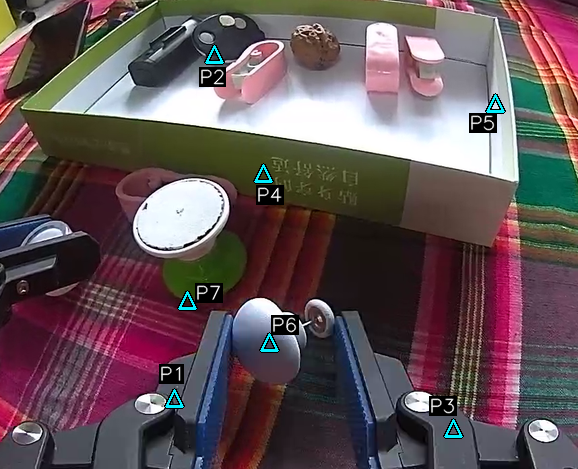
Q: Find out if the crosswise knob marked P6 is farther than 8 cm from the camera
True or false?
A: true
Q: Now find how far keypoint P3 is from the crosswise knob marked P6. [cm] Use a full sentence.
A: The distance from the crosswise knob marked P6 to keypoint P3 is 5.3 cm.
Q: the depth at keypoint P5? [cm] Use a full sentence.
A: Relative to the camera, keypoint P5 sits at a depth of 18.0 cm.
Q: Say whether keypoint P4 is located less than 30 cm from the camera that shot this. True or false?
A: true
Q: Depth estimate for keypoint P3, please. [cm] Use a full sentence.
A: The camera depth at keypoint P3 is 7.0 cm.
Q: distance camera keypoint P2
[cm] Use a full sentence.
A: Measured from the camera, keypoint P2 is 23.9 cm away.
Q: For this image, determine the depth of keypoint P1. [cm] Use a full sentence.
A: Along the camera's viewing axis, keypoint P1 is 8.1 cm out.
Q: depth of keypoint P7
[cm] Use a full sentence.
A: Keypoint P7 has a depth from the camera of 14.9 cm.
